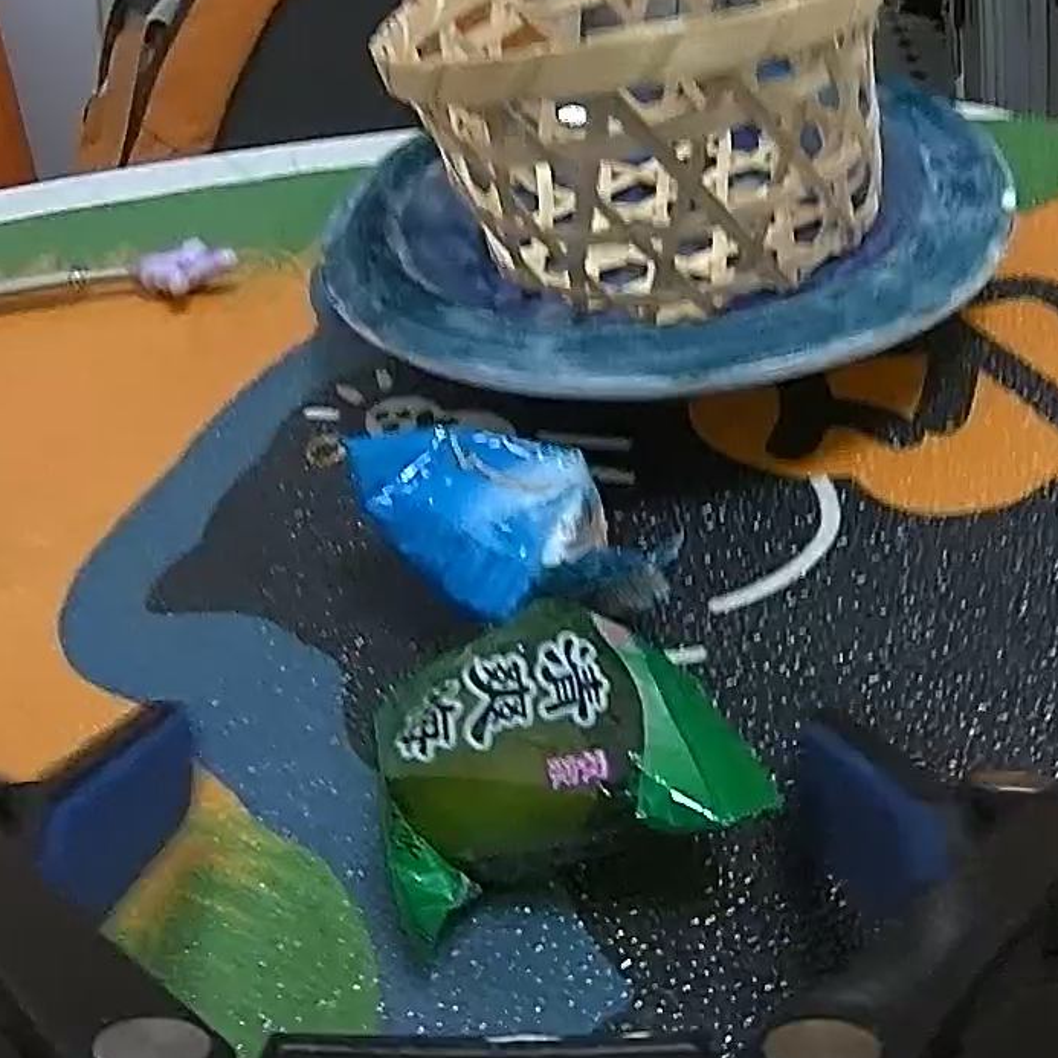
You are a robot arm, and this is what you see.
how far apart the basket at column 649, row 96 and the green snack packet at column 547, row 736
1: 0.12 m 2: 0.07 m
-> 1: 0.12 m
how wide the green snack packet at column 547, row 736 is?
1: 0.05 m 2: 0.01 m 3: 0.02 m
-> 1: 0.05 m
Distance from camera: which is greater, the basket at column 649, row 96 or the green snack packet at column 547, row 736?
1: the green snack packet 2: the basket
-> 2: the basket
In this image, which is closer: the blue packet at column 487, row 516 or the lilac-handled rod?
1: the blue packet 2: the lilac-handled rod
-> 1: the blue packet
